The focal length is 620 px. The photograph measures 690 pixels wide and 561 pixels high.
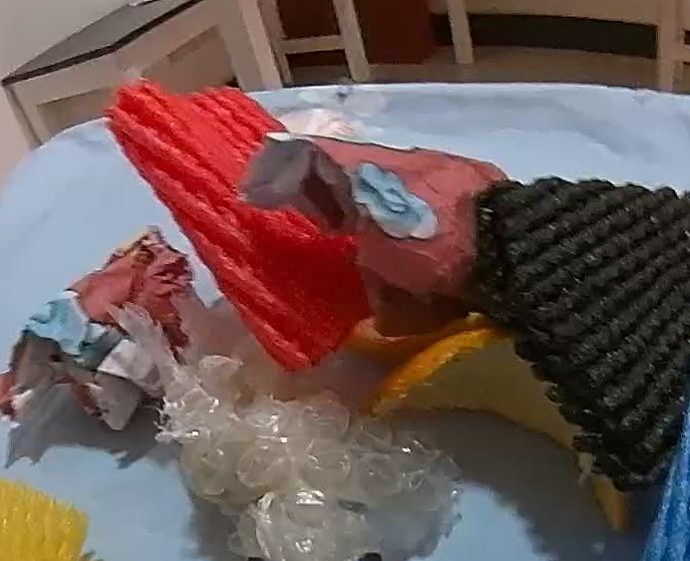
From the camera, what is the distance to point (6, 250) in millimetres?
303

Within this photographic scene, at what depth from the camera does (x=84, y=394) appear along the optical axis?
0.175 metres

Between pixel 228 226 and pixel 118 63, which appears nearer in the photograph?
pixel 228 226

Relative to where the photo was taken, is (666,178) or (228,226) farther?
(666,178)

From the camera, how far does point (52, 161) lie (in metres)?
0.365

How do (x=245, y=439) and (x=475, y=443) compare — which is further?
(x=475, y=443)

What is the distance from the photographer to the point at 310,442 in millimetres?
124

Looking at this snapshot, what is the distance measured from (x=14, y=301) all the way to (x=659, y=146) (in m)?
0.302

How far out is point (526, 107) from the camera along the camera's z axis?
10.81 inches

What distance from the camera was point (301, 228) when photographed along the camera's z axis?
0.470ft

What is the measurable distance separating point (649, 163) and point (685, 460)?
0.180m

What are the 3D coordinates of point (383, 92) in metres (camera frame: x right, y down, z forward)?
(0.020, -0.097, 0.302)

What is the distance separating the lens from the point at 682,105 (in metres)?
0.250

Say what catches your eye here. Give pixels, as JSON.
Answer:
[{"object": "red foam net", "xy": [251, 215]}, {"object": "black foam net", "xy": [610, 305]}]

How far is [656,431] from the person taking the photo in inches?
3.94

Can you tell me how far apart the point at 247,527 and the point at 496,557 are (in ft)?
0.190

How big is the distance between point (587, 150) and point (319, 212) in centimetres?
17.4

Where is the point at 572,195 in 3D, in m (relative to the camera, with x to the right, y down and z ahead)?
(0.054, -0.022, 0.140)
